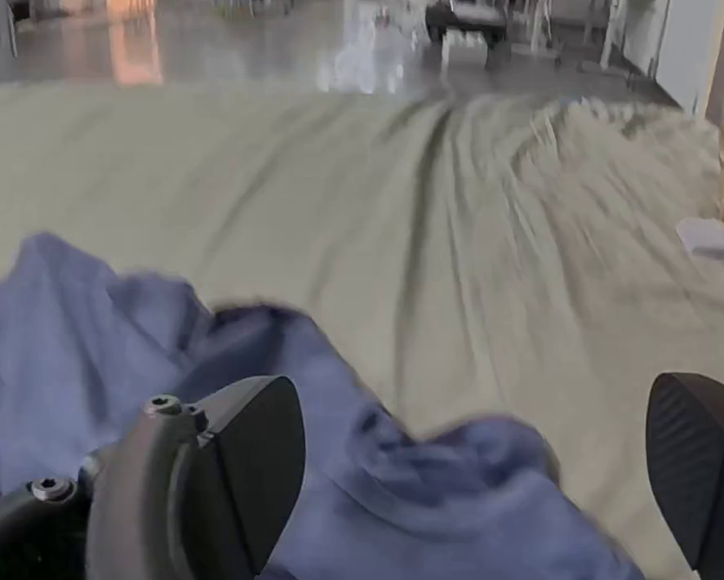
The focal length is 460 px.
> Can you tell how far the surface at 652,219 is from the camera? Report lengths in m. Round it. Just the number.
0.49
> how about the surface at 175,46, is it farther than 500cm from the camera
no
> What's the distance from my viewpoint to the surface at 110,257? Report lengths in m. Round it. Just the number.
0.46
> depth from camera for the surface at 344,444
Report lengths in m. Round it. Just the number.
0.31
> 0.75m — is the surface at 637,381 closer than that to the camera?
yes
